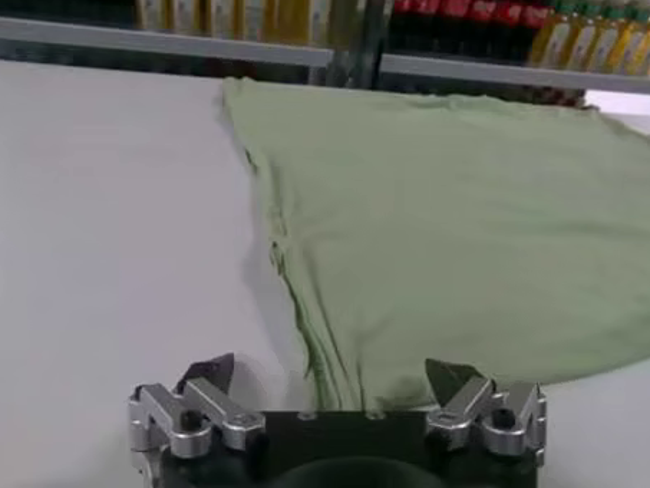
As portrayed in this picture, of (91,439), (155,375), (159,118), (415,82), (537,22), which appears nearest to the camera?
(91,439)

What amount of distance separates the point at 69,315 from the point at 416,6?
1100 millimetres

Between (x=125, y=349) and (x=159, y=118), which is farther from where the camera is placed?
(x=159, y=118)

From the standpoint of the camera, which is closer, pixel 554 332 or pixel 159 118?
pixel 554 332

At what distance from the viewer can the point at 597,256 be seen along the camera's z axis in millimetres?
371

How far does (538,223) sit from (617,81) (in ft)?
3.78

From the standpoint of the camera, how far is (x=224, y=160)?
0.41m

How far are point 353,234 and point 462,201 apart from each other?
0.12m

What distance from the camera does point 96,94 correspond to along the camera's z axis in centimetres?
48.7

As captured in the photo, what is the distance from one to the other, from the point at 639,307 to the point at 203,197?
31.5cm

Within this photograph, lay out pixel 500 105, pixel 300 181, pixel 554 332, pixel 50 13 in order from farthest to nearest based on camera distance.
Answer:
1. pixel 50 13
2. pixel 500 105
3. pixel 300 181
4. pixel 554 332

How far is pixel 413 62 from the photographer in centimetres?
114.8

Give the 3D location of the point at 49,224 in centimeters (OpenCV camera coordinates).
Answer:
(-18.1, -1.3, 30.1)

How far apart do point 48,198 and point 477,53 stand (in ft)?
3.77

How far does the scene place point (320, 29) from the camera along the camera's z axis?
3.543 feet

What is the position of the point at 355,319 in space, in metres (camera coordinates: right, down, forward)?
(0.017, 0.043, 0.270)

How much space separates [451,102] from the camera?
2.080ft

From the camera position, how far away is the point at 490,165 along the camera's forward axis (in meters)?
0.48

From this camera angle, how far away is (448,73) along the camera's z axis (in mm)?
1186

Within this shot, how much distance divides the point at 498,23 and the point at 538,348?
1119mm

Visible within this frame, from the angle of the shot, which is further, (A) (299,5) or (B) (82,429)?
(A) (299,5)

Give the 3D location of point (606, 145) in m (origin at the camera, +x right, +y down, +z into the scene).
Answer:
(0.344, -0.120, 0.597)

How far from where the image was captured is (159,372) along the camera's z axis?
0.734ft
